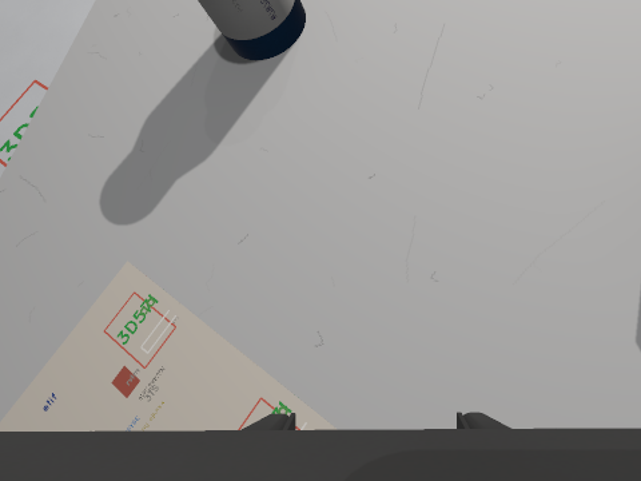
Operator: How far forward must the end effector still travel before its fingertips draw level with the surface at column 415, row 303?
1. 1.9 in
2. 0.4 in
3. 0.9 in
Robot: 1
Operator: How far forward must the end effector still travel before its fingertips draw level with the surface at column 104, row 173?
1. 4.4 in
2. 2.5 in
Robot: 1
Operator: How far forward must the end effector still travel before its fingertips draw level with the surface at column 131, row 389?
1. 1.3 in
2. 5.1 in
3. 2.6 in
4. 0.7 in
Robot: 3
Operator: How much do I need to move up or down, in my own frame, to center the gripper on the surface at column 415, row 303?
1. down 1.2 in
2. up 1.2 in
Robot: 2
